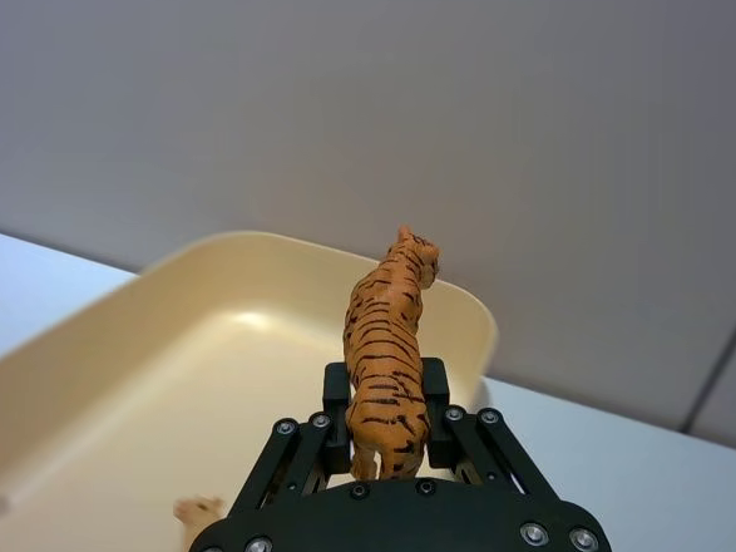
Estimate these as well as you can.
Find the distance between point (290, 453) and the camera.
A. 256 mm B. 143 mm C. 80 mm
B
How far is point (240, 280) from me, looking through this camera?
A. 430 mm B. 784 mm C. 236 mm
A
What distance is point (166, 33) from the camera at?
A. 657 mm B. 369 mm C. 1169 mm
B
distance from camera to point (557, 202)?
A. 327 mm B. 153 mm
A
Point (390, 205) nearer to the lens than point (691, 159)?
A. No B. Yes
A
